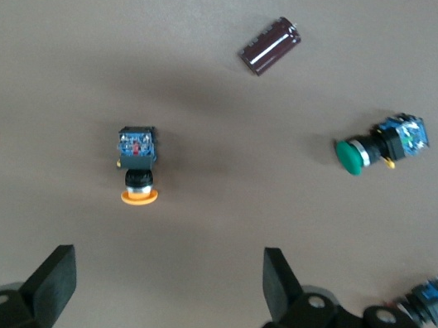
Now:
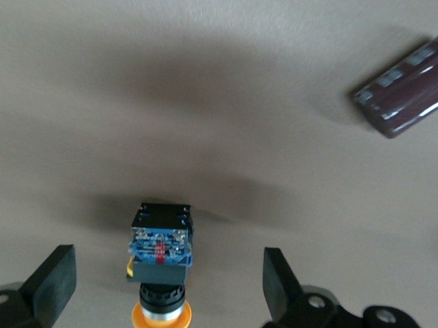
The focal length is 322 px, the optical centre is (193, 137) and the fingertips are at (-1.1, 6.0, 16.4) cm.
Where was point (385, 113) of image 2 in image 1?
[250, 60]
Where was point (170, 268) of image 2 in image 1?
[142, 159]
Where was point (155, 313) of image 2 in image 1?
[134, 188]
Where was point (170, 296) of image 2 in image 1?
[143, 178]
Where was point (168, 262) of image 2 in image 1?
[140, 154]
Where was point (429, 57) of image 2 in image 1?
[270, 30]
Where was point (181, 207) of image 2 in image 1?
[149, 127]
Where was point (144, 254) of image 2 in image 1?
[126, 150]
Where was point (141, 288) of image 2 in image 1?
[126, 176]
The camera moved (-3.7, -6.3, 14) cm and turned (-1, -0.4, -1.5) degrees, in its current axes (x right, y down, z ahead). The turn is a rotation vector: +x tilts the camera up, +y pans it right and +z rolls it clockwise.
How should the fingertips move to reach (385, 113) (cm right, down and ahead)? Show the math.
Match in image 1: (250, 60)
Lens distortion: small
Without the rotation = (250, 60) rotated by (1, 0.4, 1.5) degrees = (255, 55)
Disparity in x = 255 - 385 = -130 px
Pixels from centre = 255 - 193 = 62 px
Depth = (focal length * move right - pixels from centre * move ahead) / disparity = (322 * (-3.7) - 62 * 14) / (-130) = (-1191.4 - 868) / (-130) = -2059.4 / (-130) = 15.8 cm
Right of the camera = (x - centre x) * depth / focal length = (385 - 193) * 15.8 / 322 = 9.4 cm
Down from the camera = (y - centre y) * depth / focal length = (113 - 137) * 15.8 / 322 = -1.2 cm
From the fingertips = (right, down, depth) - fingertips = (9.4, -1.2, 15.8) - (-1.1, 6.0, 16.4) = (10.5, -7.2, -0.6) cm
Between the fingers? no
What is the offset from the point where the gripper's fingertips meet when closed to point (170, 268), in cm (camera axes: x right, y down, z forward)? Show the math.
Match in image 1: (142, 159)
Lens distortion: small
Without the rotation = (142, 159) rotated by (1, 0.4, 1.5) degrees = (144, 152)
Disparity in y = 152 - 268 = -116 px
Pixels from centre = 152 - 137 = 15 px
Depth = (focal length * move down - pixels from centre * move ahead) / disparity = (322 * (-6.3) - 15 * 14) / (-116) = (-2028.6 - 210) / (-116) = -2238.6 / (-116) = 19.3 cm
Right of the camera = (x - centre x) * depth / focal length = (170 - 193) * 19.3 / 322 = -1.4 cm
Down from the camera = (y - centre y) * depth / focal length = (268 - 137) * 19.3 / 322 = 7.9 cm
From the fingertips = (right, down, depth) - fingertips = (-1.4, 7.9, 19.3) - (-1.1, 6.0, 16.4) = (-0.3, 1.9, 2.9) cm
Between the fingers? no
